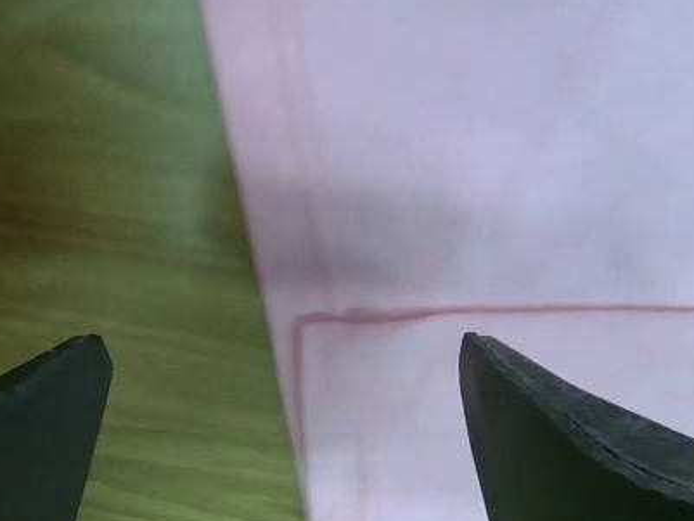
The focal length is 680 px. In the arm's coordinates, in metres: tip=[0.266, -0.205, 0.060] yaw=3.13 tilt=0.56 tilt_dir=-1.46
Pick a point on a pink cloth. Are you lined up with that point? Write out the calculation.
Pink cloth: pixel (540, 89)
Where the gripper would land: (302, 277)
Gap right in the image ~ 0.060 m
Gap up in the image ~ 0.053 m
Image right, in the arm's axes = (cos(yaw), sin(yaw)) = (cos(3.13), sin(3.13)) = (-1.000, 0.012)
Image up, in the arm's axes = (-sin(yaw), cos(yaw)) = (-0.012, -1.000)
Move = gap right * image right + gap up * image up = 0.060 * (-1.000, 0.012) + 0.053 * (-0.012, -1.000) = (-0.061, -0.052) m
New position = tip + move = (0.266, -0.205) + (-0.061, -0.052) = (0.205, -0.257) m
Distance to move = sqrt((-0.061)**2 + (-0.052)**2) = 0.080 m
Lined up (within 0.02 m)? 0.080 >= 0.02, so no
